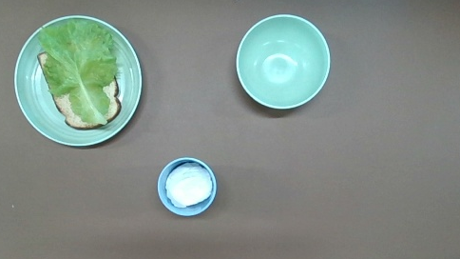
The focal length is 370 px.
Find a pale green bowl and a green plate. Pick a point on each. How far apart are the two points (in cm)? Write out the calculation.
Pale green bowl: pixel (283, 51), depth ≈ 56.5 cm
Green plate: pixel (34, 99), depth ≈ 58.1 cm
Difference in the image plane ≈ 39.7 cm
Depth difference = 58.1 - 56.5 = 1.6 cm
Distance = √(difference in the image plane² + depth difference²) = √(39.7² + 1.6²) = 39.7 cm
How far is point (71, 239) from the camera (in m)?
0.609
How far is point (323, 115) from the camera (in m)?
0.585
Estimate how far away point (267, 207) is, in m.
0.597
